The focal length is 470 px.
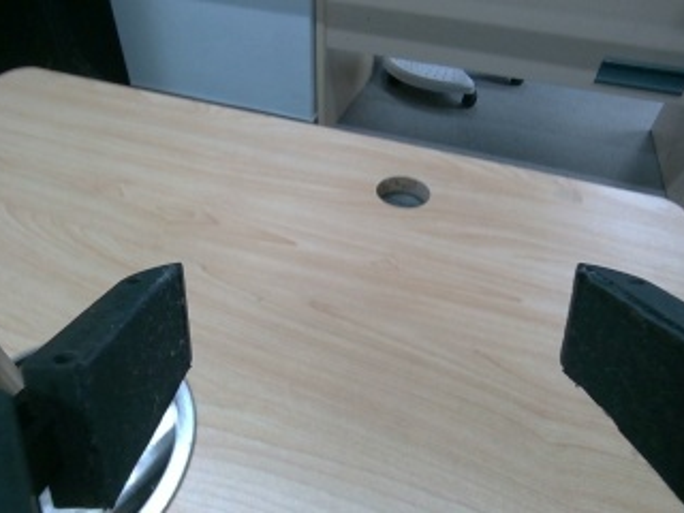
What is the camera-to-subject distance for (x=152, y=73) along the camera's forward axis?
64.28 inches

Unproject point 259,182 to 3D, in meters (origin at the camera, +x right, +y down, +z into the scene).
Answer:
(-0.077, -0.069, 0.434)

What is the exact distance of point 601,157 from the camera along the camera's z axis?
1.598 metres

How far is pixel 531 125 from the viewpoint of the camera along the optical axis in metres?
1.739

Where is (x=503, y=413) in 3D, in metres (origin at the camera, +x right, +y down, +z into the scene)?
(0.096, 0.093, 0.275)

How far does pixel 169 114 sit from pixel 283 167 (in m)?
0.172

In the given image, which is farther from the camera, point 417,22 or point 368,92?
point 368,92

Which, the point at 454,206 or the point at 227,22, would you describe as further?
the point at 227,22

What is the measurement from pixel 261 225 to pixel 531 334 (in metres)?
0.224

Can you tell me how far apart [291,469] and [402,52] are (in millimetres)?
1325

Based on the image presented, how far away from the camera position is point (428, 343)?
0.310m

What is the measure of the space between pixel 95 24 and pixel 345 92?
83.4 centimetres

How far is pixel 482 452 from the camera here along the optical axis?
0.846 ft

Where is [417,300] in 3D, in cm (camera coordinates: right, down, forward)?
(5.5, 3.2, 33.6)

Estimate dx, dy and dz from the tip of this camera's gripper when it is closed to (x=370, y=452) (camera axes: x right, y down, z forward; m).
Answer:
(0.008, 0.102, 0.144)

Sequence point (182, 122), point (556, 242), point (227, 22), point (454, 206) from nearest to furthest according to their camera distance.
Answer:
point (556, 242) < point (454, 206) < point (182, 122) < point (227, 22)

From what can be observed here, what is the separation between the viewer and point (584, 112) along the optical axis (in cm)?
182.8

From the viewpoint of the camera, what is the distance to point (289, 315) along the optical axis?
323mm

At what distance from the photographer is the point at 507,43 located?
124.1 centimetres

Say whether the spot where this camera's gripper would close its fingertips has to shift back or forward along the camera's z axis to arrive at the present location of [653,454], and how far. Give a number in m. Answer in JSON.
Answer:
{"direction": "back", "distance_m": 0.038}

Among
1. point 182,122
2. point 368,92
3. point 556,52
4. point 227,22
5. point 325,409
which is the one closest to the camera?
point 325,409

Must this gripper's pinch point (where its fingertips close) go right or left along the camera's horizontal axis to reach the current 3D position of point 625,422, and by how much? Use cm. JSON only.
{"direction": "right", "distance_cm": 4.2}

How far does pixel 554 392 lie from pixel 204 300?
9.40 inches

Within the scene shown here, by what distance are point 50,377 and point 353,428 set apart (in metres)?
0.226

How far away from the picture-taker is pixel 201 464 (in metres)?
0.248

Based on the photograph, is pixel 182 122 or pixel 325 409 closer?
pixel 325 409

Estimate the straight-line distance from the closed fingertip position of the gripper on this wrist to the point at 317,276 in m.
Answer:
0.240
